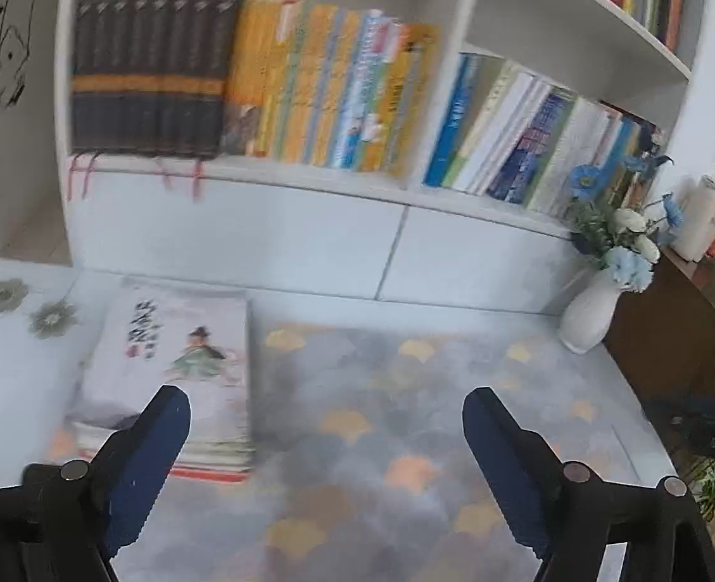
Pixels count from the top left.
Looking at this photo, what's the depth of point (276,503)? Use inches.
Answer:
About 12.7 inches
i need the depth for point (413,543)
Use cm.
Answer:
About 31.9 centimeters
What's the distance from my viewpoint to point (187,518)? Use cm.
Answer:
About 28.1 centimeters
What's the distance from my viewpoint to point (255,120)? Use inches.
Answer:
About 18.5 inches
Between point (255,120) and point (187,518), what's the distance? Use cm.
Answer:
About 47.4 centimeters
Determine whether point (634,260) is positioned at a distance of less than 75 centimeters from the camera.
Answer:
Yes
